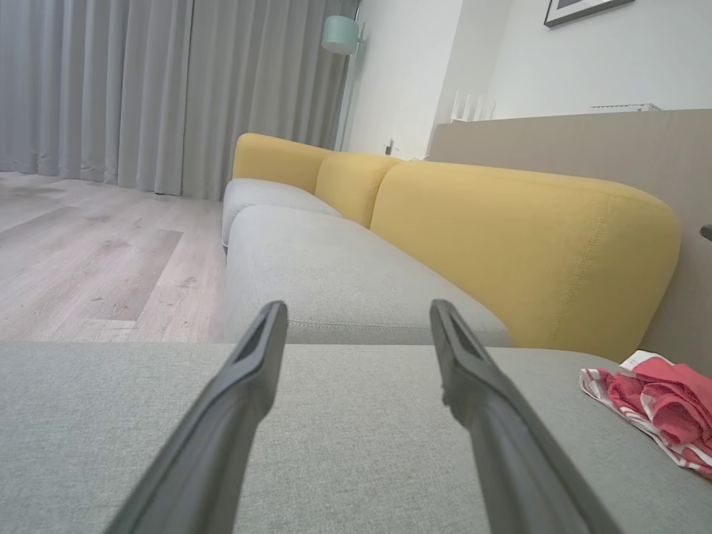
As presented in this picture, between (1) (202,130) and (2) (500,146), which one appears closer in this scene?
(2) (500,146)

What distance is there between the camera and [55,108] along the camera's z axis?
9.430 ft

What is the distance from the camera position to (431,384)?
1.255 feet

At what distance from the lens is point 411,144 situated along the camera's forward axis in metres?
2.076

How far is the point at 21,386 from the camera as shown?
0.270m

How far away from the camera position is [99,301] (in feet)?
3.824

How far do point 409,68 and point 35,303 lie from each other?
2171 mm

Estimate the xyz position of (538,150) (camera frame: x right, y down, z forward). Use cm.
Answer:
(61.2, -39.3, 122.5)

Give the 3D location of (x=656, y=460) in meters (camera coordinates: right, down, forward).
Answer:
(0.292, 0.188, 0.331)

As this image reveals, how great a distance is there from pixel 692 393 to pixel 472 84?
1.867 m

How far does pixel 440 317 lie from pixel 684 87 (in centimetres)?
145.6

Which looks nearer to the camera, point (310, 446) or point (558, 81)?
point (310, 446)

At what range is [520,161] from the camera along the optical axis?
1296mm

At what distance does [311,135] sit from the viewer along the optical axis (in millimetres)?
3523

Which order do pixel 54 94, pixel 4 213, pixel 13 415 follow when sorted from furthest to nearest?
1. pixel 54 94
2. pixel 4 213
3. pixel 13 415

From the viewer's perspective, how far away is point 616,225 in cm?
69.3

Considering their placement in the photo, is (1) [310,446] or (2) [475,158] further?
(2) [475,158]

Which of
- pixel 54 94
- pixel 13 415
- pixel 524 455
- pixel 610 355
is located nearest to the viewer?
pixel 524 455

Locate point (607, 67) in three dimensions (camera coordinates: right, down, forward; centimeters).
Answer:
(90.4, -71.7, 129.3)

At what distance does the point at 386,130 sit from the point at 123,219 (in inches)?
68.47

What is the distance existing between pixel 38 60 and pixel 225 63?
1.410 m

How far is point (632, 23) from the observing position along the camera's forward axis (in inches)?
47.98

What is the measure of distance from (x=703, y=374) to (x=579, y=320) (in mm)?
302
